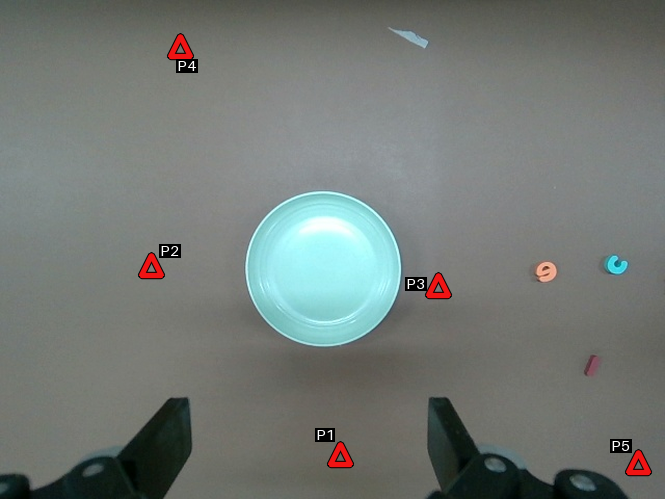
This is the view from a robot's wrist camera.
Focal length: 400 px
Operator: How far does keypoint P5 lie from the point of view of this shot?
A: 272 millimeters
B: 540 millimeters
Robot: B
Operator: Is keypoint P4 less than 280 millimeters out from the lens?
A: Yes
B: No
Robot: B
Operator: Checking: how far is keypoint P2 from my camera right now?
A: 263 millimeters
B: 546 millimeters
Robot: B
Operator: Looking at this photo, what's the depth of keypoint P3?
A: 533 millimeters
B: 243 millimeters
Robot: A
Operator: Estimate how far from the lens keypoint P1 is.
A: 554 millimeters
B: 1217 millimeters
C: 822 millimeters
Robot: A
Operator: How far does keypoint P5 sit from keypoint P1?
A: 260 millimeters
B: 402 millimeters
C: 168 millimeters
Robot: B
